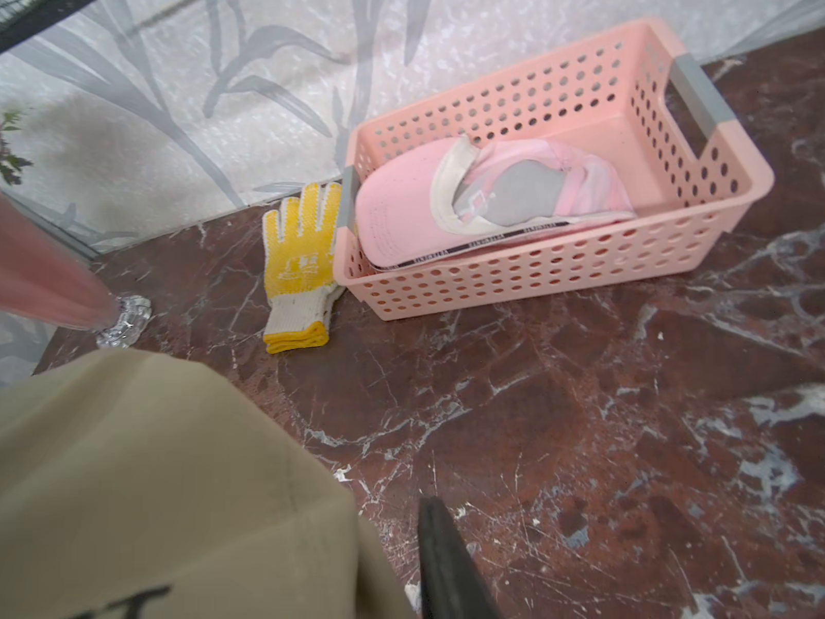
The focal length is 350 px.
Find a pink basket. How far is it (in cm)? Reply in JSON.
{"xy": [586, 93], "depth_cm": 35.4}
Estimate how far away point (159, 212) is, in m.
0.627
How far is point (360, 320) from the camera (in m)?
0.376
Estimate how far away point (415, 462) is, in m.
0.288
